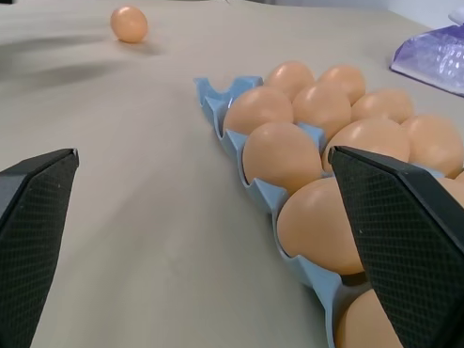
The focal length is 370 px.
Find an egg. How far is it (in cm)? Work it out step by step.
Location: (281, 156)
Edge pixels: (245, 145), (321, 168)
Size in the image = sqrt((321 - 245)^2 + (168 - 145)^2) = 79 px
Actual size ≈ 4.2 cm
Depth = focal length * actual size / size in the image = 370 * 4.2 / 79 = 19.7 cm
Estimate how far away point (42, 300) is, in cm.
7.7
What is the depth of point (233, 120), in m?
0.238
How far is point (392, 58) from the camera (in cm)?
52.4
